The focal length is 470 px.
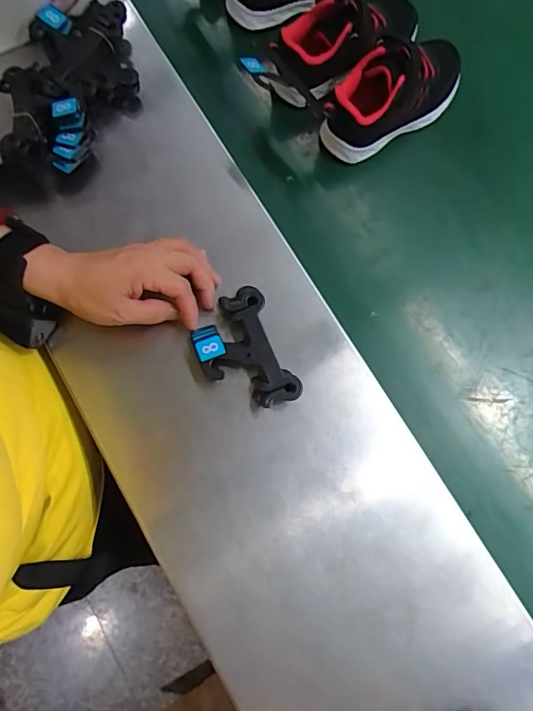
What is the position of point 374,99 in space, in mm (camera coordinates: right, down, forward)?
(119, -283, 516)

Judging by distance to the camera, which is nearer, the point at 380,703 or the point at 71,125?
the point at 380,703

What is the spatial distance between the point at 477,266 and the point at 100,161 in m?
0.391

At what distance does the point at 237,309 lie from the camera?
1.356ft

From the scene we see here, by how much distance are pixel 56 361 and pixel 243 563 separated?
0.789 ft

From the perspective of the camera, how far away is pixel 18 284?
1.229ft

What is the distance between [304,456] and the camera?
0.408m

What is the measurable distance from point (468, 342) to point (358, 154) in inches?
8.76

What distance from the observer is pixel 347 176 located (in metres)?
0.497

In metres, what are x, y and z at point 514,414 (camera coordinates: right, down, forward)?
(0.238, 0.057, 0.447)

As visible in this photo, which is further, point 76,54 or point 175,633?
point 175,633

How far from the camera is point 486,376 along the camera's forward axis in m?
0.453

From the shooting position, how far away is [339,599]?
380 millimetres

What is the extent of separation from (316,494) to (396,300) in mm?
205

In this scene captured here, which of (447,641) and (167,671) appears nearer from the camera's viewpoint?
(447,641)

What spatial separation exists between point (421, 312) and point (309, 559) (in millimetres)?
254

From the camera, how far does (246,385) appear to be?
421 millimetres

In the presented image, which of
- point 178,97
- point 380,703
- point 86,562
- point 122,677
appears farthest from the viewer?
point 122,677

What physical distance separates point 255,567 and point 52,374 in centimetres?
24.4

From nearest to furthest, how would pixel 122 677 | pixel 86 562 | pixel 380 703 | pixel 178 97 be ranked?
pixel 380 703
pixel 86 562
pixel 178 97
pixel 122 677

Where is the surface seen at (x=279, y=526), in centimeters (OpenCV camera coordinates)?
(1.1, 14.3, 39.0)

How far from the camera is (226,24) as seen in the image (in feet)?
1.776

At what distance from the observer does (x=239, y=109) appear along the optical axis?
1.666 ft
